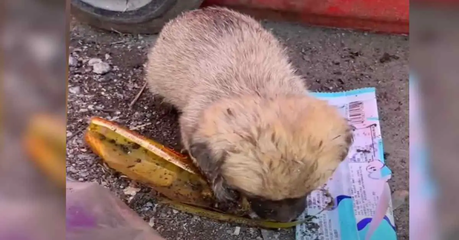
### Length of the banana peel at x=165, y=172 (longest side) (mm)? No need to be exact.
172

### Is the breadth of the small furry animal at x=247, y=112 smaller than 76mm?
No

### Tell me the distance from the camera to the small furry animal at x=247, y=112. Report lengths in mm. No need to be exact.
537

